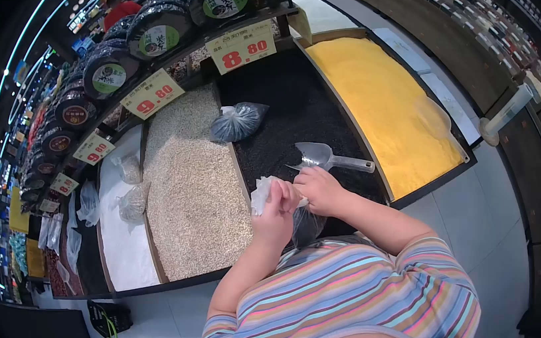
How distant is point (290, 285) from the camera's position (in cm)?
26.5

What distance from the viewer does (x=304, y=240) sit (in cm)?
42.1

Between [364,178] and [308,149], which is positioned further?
[308,149]

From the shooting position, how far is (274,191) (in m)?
0.28

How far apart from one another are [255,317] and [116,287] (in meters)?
0.85

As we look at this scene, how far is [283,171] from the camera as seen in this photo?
2.033ft

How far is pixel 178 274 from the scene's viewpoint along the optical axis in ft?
1.88

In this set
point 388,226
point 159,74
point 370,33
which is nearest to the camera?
point 388,226

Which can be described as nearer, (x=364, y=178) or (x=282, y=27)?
(x=364, y=178)

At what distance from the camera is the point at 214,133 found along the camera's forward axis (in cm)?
63.2

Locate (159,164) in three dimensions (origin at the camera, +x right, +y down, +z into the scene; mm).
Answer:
(-403, -22, 667)

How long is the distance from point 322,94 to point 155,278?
87.6 cm

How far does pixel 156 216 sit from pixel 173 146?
0.826 feet

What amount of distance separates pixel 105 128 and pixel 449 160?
1.49m

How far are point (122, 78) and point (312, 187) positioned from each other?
2.162 feet

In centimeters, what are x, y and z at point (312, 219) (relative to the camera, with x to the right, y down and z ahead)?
(8.6, 10.4, 41.0)

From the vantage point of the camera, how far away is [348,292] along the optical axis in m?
0.21

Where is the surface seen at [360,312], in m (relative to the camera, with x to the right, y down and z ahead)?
(0.096, 0.153, 0.163)

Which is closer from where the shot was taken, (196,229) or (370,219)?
(370,219)

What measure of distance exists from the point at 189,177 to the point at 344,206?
500 millimetres

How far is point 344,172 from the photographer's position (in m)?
0.58

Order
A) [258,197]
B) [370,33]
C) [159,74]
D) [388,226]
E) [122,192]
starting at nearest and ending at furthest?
[258,197] → [388,226] → [159,74] → [122,192] → [370,33]

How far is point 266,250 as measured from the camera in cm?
28.8
